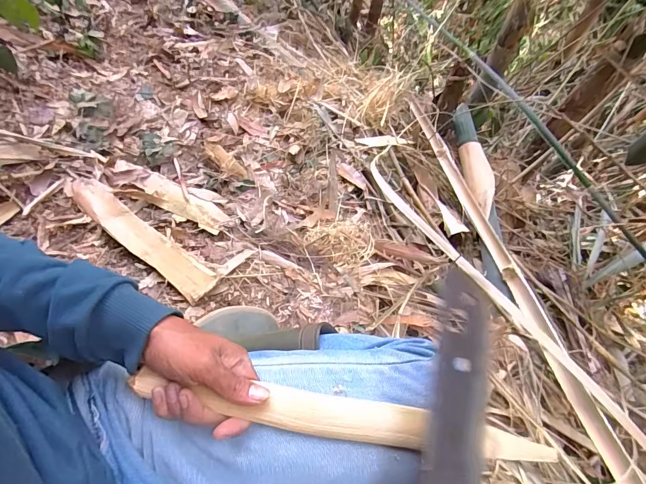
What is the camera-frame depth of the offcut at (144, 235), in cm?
72.9
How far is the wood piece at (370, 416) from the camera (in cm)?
31.7
